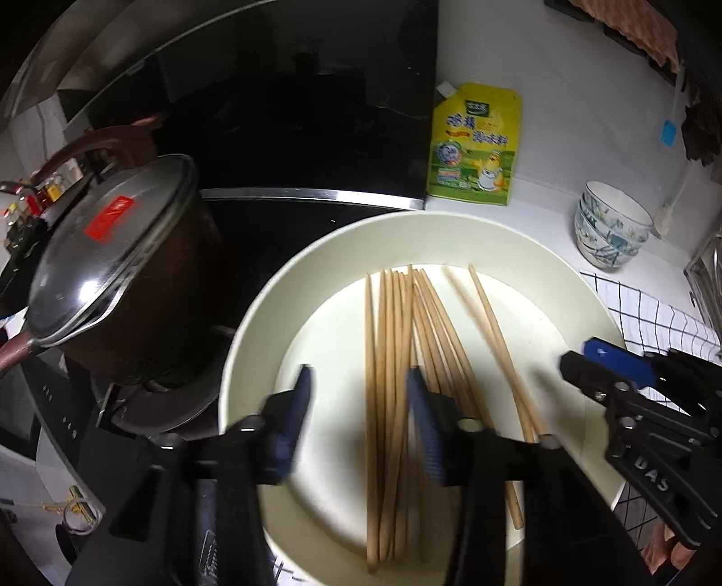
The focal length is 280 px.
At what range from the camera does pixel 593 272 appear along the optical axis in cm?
28.4

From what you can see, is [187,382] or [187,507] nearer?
[187,507]

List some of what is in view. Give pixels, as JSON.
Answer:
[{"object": "red sticker", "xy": [110, 218]}]

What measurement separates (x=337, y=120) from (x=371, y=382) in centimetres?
29.1

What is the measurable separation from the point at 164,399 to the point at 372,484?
0.183 m

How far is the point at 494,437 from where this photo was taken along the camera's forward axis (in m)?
0.069

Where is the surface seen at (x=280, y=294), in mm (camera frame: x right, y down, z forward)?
(-57, -6, 190)

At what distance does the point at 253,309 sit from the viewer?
17.0cm

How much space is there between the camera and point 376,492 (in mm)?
150

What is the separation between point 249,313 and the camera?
16.8cm

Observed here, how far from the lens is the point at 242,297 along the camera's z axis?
0.251 metres

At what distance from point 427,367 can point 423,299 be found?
0.204ft

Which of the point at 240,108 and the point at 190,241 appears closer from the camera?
the point at 190,241

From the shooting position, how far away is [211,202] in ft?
1.301

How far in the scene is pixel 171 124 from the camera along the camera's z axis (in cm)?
30.2

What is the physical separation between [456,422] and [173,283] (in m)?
0.167

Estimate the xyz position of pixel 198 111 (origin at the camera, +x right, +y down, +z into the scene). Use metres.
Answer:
(-0.239, -0.282, 0.281)

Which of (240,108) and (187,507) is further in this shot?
(240,108)
